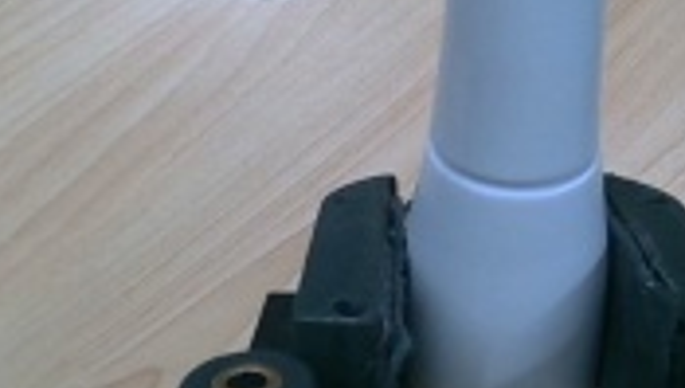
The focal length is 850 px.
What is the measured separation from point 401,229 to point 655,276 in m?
0.029

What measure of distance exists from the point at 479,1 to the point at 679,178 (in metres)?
0.202

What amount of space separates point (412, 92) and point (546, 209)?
0.204m

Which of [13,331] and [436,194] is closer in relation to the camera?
[436,194]

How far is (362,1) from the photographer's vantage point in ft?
1.017

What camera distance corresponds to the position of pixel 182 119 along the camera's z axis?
0.937 feet

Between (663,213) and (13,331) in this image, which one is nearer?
(663,213)

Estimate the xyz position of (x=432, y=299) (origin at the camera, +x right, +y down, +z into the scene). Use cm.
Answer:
(1.0, 1.1, 9.2)

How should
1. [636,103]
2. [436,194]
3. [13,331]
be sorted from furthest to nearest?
[636,103]
[13,331]
[436,194]

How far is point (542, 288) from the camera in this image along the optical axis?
88mm

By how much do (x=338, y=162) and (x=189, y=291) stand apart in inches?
2.42

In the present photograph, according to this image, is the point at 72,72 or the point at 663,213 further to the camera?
the point at 72,72

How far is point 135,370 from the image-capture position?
0.781 feet

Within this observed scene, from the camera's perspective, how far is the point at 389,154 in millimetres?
272

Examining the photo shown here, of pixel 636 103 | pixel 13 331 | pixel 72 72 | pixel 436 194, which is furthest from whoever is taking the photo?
pixel 72 72

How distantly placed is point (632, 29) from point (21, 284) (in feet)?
0.714

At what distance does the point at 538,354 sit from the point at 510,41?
34mm

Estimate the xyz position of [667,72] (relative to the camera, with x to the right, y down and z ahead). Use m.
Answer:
(0.112, -0.042, 0.284)

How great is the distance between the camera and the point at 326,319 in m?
0.076

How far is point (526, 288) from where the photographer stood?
0.288ft

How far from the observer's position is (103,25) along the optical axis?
0.311 m

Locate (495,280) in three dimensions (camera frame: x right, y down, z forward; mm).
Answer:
(16, 9, 88)

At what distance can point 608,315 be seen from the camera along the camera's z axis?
92mm
